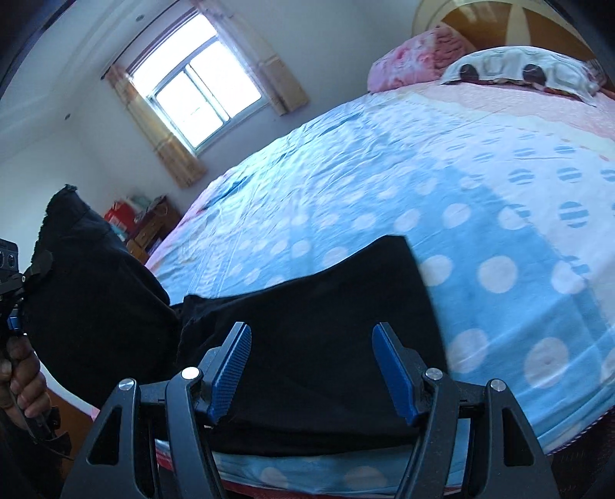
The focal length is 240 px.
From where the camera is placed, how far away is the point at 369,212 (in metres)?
0.272

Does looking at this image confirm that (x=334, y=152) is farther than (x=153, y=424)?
Yes

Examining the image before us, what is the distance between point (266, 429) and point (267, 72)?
97.78 inches

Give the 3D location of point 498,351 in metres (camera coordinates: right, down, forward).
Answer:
(0.116, 0.054, 0.103)

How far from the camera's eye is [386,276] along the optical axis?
0.180m

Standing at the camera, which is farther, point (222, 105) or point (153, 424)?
point (222, 105)

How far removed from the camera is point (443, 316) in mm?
144

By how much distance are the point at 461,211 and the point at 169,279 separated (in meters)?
0.569

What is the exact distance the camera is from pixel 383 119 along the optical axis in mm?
565

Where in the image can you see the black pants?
(315, 345)

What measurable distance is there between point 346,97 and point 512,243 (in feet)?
7.691

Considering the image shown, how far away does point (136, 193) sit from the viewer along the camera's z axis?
2.312 meters

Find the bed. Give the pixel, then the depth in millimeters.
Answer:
(384, 184), 300 millimeters

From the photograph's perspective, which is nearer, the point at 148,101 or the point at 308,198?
the point at 308,198

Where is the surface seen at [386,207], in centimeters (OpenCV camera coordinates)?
(8.9, -6.5, 26.3)

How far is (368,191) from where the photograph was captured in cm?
31.0

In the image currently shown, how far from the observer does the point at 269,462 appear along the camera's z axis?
0.422ft

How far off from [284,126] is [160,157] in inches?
55.25

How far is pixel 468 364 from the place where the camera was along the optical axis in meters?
0.112
